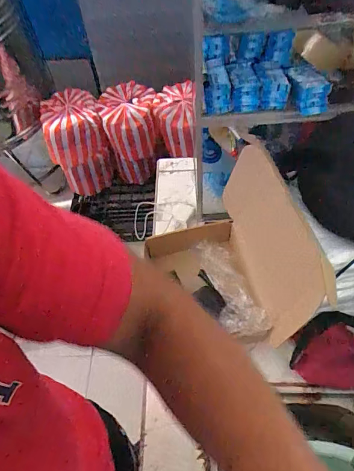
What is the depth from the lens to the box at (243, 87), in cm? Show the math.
Opposite edges: (241, 62), (248, 112)
Real size parallel to the image plane ≈ 9.8 cm
Apparent size = √((248 − 241)² + (112 − 62)²) = 50 px
Focal length ≈ 360 px
Distance from the camera = focal length × real size ÷ apparent size = 360 × 9.8 ÷ 50 = 70.6 cm
